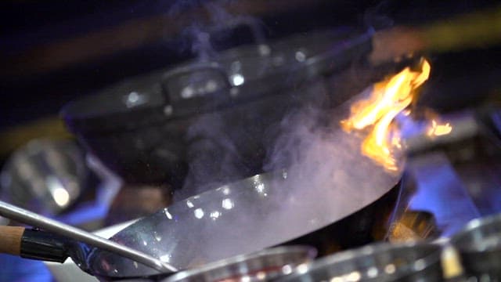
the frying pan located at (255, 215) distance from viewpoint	117.5 cm
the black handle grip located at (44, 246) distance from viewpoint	101.3 cm
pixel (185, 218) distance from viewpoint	116.8 cm
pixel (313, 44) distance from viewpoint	149.8 cm
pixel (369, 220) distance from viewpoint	99.2 cm
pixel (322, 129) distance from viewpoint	122.5 cm
